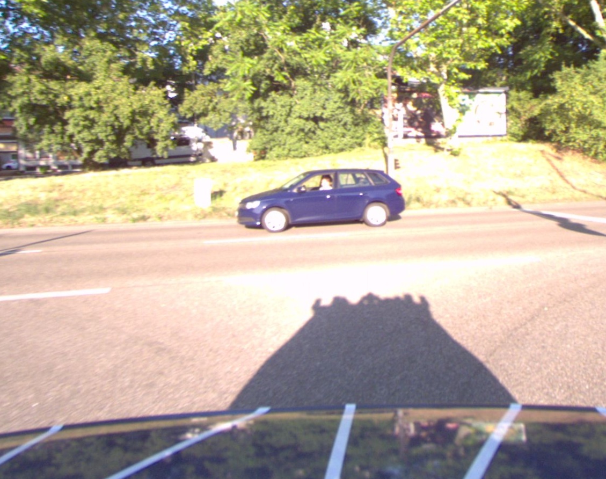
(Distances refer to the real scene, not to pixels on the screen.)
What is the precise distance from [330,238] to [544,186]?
1207cm

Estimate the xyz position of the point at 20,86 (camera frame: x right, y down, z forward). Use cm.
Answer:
(-1046, -581, 1876)

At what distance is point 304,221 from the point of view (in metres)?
11.6

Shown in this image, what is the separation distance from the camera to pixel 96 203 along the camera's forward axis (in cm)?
1638

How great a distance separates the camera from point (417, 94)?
2597 cm

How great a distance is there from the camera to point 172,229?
13.9 meters

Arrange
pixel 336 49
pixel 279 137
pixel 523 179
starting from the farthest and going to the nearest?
pixel 279 137, pixel 336 49, pixel 523 179

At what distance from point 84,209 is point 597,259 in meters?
14.0

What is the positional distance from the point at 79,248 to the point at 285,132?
1564cm

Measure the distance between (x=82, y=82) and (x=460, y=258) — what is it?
20.2 meters

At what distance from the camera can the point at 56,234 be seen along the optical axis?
1349cm

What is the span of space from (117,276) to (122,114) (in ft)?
50.4

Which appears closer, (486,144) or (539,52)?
(486,144)

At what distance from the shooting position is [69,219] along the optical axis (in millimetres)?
14086

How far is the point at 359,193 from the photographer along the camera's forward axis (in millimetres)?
11781

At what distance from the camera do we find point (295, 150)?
2483cm

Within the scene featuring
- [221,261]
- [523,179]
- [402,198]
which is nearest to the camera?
[221,261]

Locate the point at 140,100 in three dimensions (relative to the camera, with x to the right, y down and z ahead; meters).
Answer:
(-7.25, -6.33, 22.25)

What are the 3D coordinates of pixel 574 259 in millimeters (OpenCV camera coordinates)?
(4515, 338, 7827)

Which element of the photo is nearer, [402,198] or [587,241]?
[587,241]

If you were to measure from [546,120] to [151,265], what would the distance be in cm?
2218

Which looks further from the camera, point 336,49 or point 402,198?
point 336,49

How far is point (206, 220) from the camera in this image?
1421 centimetres
